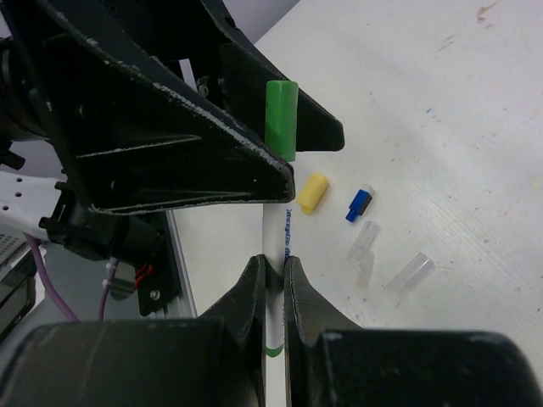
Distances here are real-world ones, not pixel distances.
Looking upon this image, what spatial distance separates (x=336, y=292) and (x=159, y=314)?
0.247 m

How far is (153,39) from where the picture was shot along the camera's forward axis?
15.1 cm

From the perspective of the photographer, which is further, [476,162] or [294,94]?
[476,162]

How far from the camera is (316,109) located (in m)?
0.146

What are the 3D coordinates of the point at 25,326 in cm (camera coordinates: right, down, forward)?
(-47.0, 21.9, 61.4)

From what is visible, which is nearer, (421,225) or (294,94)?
(294,94)

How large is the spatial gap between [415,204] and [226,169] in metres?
0.247

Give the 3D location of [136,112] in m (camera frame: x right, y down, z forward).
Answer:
(-0.049, -0.033, 0.115)

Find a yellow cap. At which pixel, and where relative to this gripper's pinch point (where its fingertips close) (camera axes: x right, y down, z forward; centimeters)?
[312, 192], offset (3.9, -3.6, 21.4)

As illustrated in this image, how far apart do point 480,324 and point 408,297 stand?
5.5 centimetres

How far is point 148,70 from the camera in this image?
104mm

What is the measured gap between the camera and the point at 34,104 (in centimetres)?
11.5

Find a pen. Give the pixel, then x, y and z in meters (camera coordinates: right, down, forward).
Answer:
(278,225), at (0.000, 0.007, 0.134)

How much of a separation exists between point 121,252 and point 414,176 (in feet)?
1.202

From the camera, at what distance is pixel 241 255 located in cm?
40.4

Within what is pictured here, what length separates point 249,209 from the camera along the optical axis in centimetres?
43.0

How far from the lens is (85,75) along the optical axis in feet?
0.379

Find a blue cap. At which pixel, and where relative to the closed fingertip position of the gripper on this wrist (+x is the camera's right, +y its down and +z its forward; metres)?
(360, 202), offset (0.083, -0.024, 0.183)

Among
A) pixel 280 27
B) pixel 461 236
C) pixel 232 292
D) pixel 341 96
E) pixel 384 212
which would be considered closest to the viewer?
pixel 232 292

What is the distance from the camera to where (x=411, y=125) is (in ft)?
1.144
